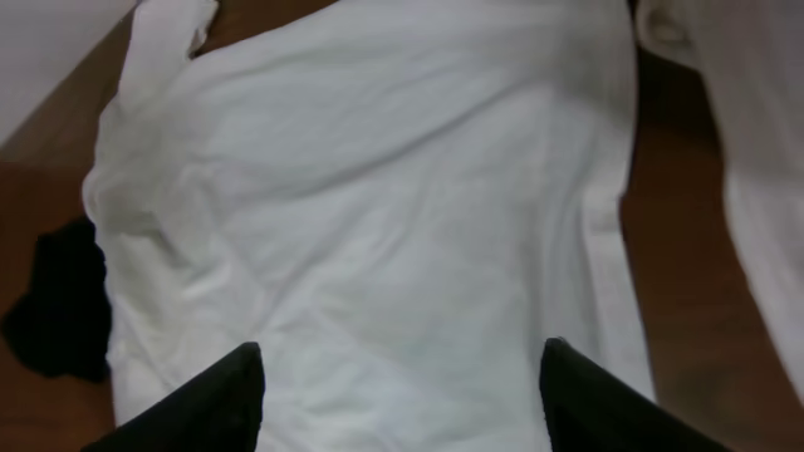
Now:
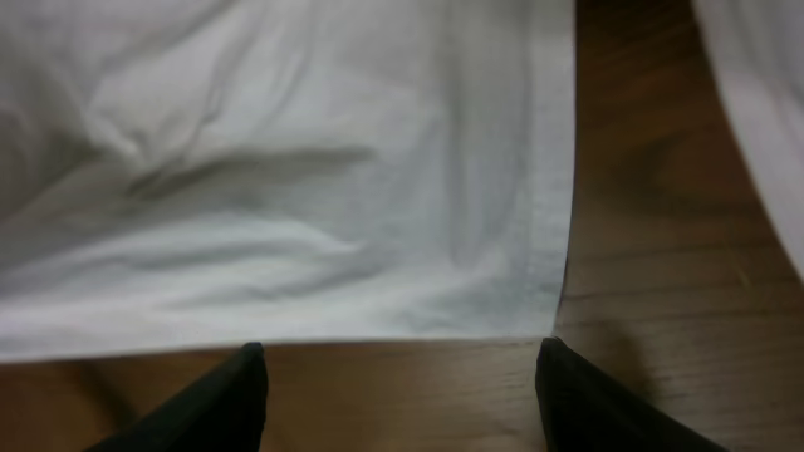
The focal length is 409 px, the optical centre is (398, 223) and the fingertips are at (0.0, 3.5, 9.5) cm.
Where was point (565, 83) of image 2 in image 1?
[620, 270]
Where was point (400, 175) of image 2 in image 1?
[482, 342]
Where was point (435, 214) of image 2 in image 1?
[513, 382]
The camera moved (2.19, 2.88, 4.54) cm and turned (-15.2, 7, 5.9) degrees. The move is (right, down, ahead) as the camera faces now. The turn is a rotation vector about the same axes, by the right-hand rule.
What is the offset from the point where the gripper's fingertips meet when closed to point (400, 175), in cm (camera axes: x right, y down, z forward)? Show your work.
In image 1: (482, 342)
Lens distortion: small
With the camera's turn undone = (482, 342) rotated by (15.2, -7, -5.9) degrees = (434, 223)
Disparity in y = 223 − 175 = 48 px
Pixels from centre = 223 − 223 = 0 px
Depth = (focal length × move down − pixels from centre × move ahead) / disparity = (409 × 2.88 − 0 × 4.54) / 48 = (1177.92 − 0) / 48 = 1177.92 / 48 = 24.5 cm
Right of the camera = (x − centre x) × depth / focal length = (400 − 398) × 24.5 / 409 = 0.1 cm
Down from the camera = (y − centre y) × depth / focal length = (175 − 223) × 24.5 / 409 = -2.9 cm
From the fingertips = (right, down, depth) − fingertips = (0.1, -2.9, 24.5) − (0.0, 3.5, 9.5) = (0.1, -6.4, 15.0) cm
Between the fingers? no
